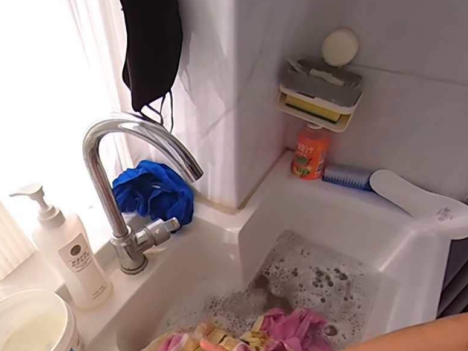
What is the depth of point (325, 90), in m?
0.564
